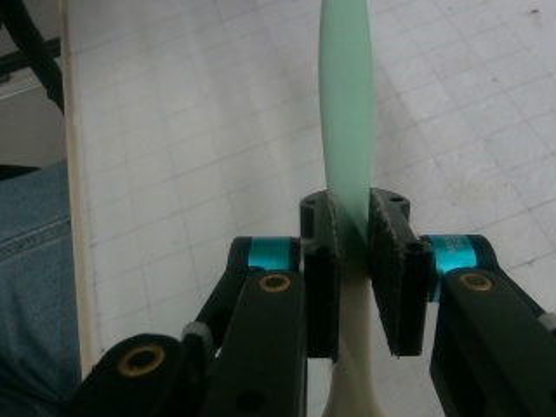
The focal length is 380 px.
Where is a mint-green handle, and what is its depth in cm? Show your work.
Location: (344, 63)
Edges: (324, 133), (370, 133)
Size in pixels = 370 - 324 = 46 px
Actual size ≈ 1.2 cm
Depth = focal length × actual size / size in pixels = 380 × 1.2 / 46 = 9.9 cm
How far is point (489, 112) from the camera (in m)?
0.180
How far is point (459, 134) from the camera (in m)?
0.178
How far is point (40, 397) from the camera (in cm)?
27.8
